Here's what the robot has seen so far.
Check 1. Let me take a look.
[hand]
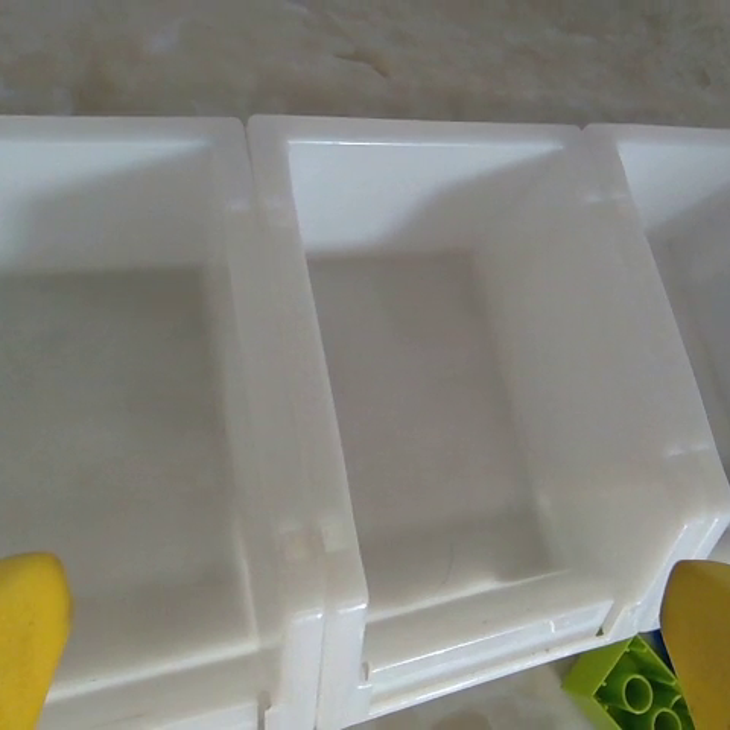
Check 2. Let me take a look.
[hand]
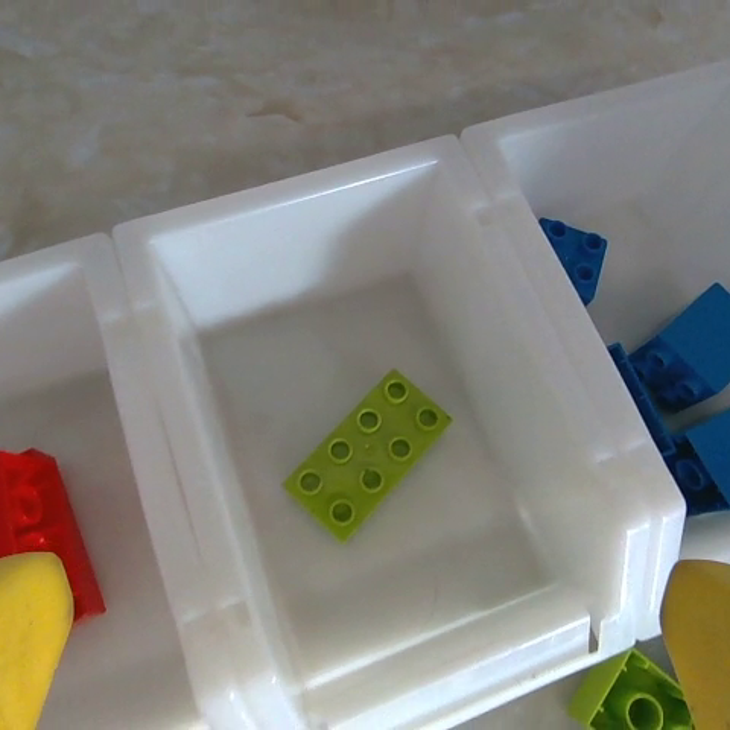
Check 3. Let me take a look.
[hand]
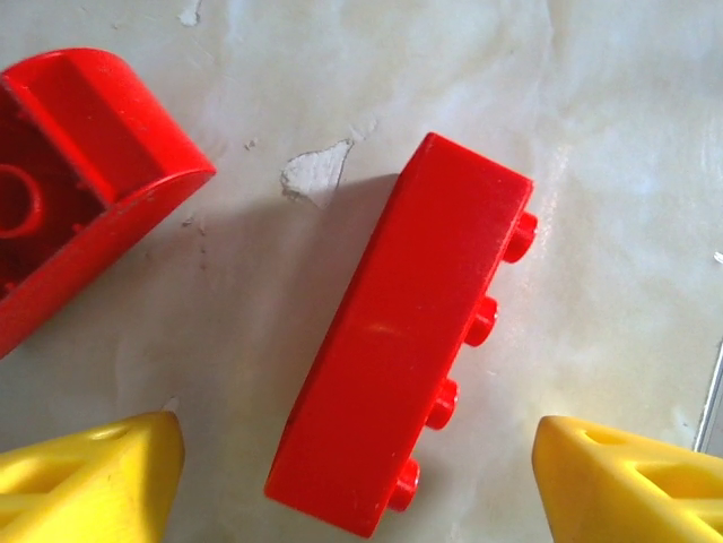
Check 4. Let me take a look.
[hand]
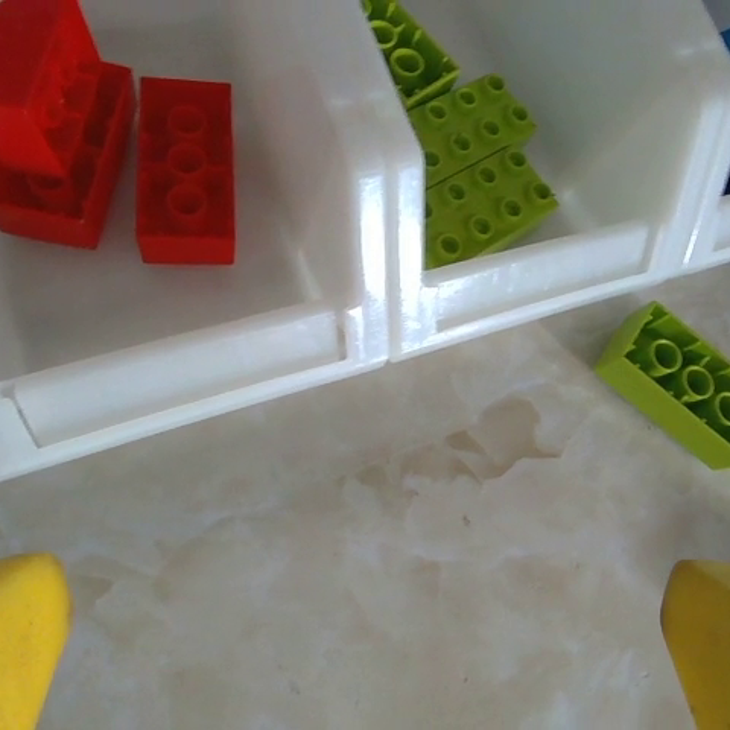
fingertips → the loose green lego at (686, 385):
18.3 cm
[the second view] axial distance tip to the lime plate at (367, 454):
11.9 cm
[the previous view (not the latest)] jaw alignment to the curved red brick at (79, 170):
left: 4.9 cm, then up: 5.5 cm
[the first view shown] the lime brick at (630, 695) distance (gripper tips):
18.7 cm
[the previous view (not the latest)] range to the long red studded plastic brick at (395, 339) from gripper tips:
3.3 cm
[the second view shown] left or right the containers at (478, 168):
right
